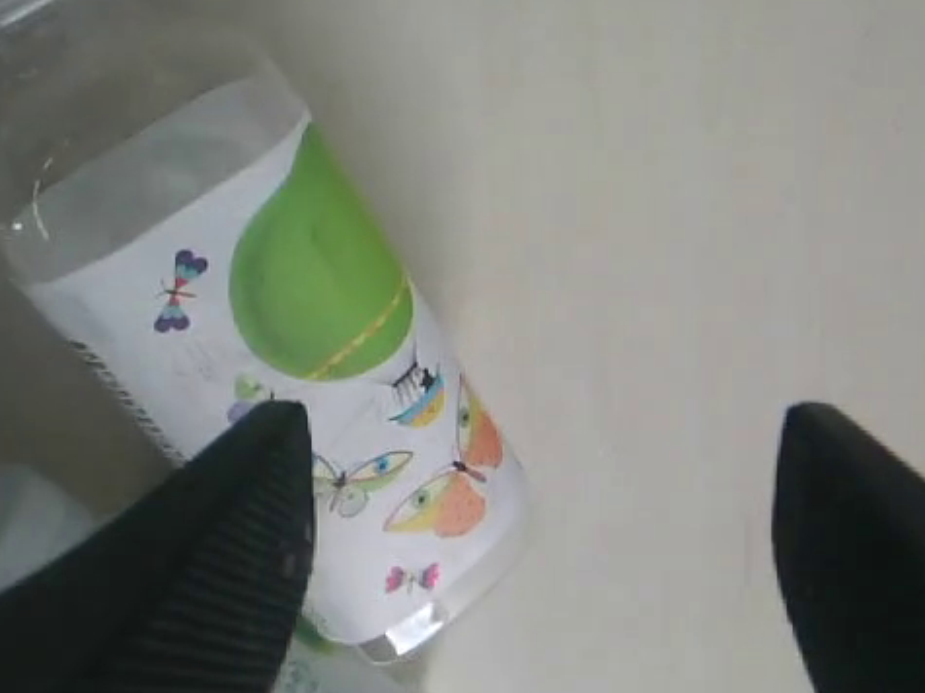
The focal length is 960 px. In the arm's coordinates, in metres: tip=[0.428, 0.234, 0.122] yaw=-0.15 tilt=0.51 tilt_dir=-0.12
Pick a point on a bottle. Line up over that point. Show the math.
Bottle: pixel (162, 199)
Spot straight below the gripper: (337, 251)
Offset right in the image: about -0.029 m
Offset up in the image: about 0.013 m
Image right, in the arm's axes = (cos(yaw), sin(yaw)) = (cos(-0.15), sin(-0.15)) = (0.989, -0.149)
Image up, in the arm's axes = (-sin(yaw), cos(yaw)) = (0.149, 0.989)
Move = offset right * image right + offset up * image up = -0.029 * (0.989, -0.149) + 0.013 * (0.149, 0.989) = (-0.027, 0.017) m
Goal = tip + move = (0.428, 0.234) + (-0.027, 0.017) = (0.401, 0.251) m
Distance to move = sqrt((-0.027)^2 + 0.017^2) = 0.032 m
Lined up already (within 0.02 m)? 0.032 >= 0.02, so no
